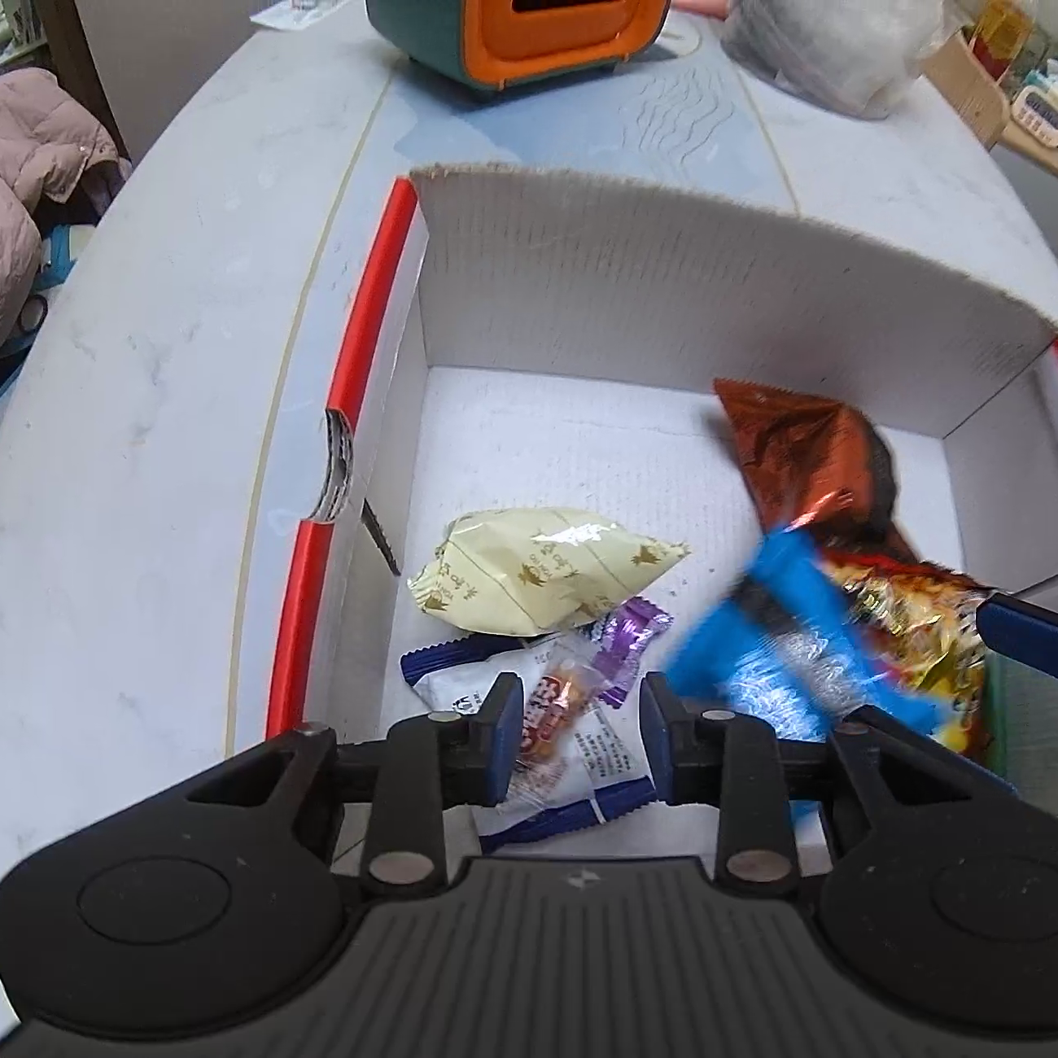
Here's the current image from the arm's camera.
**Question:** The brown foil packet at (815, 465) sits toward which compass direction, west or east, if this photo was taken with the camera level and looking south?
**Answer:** west

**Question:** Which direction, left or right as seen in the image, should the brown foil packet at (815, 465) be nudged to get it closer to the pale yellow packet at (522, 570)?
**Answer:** left

